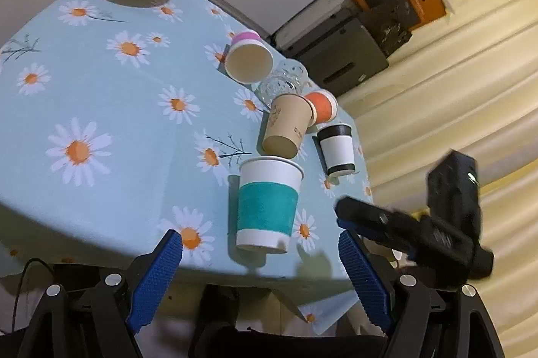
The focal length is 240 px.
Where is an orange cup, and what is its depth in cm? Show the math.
Pixel: (323, 105)
Opposite edges: (317, 90), (328, 121)
Size in pixels = sqrt((328 - 317)**2 + (121 - 90)**2) = 33 px
Real size ~ 6.4 cm
Distance = focal length * real size / size in pixels = 240 * 6.4 / 33 = 46.5 cm
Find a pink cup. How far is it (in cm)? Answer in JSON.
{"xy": [247, 56], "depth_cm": 32.8}
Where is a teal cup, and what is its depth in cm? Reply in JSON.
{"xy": [267, 206], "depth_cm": 22.6}
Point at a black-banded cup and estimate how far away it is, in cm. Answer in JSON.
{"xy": [336, 149], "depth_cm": 43.1}
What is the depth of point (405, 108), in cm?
105.9
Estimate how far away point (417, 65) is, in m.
1.022
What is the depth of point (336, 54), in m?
1.141
